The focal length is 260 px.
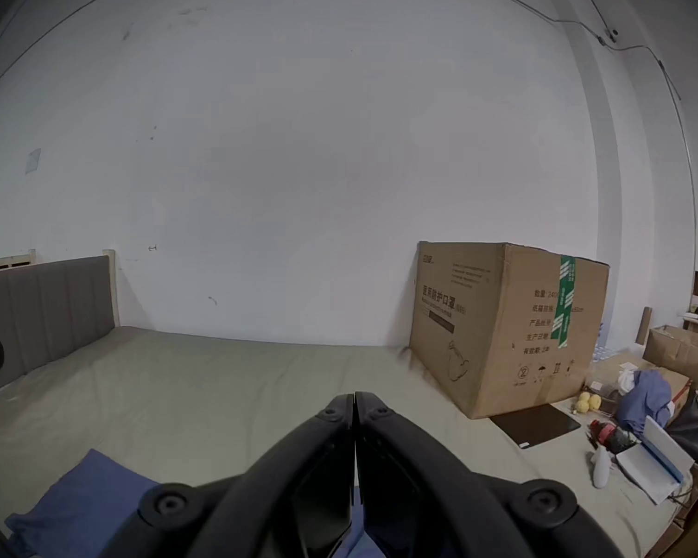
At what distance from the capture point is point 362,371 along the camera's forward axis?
0.907m

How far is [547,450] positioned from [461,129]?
1.360 metres

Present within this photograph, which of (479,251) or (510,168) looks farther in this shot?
(510,168)

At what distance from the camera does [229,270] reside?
107.9 cm

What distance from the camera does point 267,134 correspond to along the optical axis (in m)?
1.016

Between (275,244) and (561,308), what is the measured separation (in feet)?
3.523

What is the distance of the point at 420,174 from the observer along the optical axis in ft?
3.663

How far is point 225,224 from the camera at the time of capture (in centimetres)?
105.1

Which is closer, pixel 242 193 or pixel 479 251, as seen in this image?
pixel 479 251

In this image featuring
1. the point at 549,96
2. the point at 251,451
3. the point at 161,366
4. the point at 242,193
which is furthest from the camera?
the point at 549,96

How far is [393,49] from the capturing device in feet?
3.310

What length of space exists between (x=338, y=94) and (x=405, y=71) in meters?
0.378

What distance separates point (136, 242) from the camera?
39.34 inches

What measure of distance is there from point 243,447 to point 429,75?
1651 millimetres

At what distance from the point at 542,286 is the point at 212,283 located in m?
1.226

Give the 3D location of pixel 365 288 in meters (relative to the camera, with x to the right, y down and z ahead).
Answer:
(0.072, 0.042, 1.161)

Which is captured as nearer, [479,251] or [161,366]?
[479,251]

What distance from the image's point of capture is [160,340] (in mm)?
936

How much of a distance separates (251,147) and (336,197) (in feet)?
1.460

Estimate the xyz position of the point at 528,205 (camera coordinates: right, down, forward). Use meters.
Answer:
(0.982, -0.410, 1.197)

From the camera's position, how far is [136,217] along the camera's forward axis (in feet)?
3.227

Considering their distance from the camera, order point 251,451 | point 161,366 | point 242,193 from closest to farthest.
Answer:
point 251,451 → point 161,366 → point 242,193

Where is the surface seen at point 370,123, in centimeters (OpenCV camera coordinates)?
(9.2, -70.1, 106.0)
